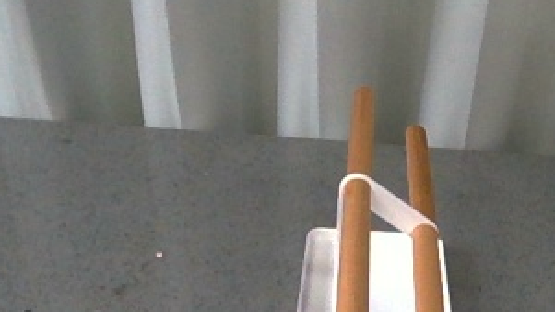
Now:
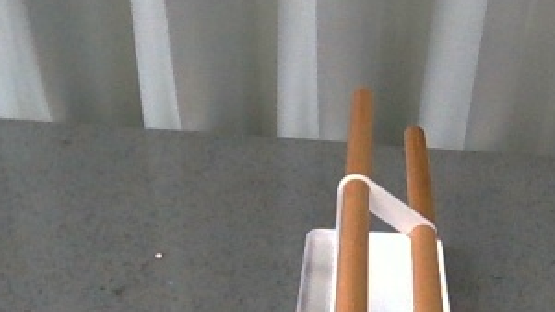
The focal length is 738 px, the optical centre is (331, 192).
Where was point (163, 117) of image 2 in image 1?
[163, 115]
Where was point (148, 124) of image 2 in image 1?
[148, 123]
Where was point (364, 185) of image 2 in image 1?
[365, 184]
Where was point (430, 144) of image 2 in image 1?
[431, 144]
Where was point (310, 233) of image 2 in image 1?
[311, 232]
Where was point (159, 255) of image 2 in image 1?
[159, 254]
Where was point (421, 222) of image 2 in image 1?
[422, 221]
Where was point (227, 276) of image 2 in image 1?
[228, 275]
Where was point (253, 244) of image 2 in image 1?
[254, 243]
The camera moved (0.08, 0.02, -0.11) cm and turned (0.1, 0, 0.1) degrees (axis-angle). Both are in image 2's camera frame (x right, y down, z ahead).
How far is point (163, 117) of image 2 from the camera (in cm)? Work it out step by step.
In image 1: (163, 115)
Lens distortion: small
Without the rotation = (163, 115) rotated by (-0.1, 0, -0.1) degrees = (163, 117)
Parallax in x = 163 - 163 = 0 px, too small to triangulate
Depth by eye ~ 74.2 cm
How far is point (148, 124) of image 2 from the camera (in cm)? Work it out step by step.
In image 1: (148, 123)
Lens distortion: small
Without the rotation = (148, 123) rotated by (-0.1, 0, -0.1) degrees = (148, 125)
Parallax in y = 125 - 124 = 1 px, too small to triangulate
Depth by eye ~ 76.0 cm
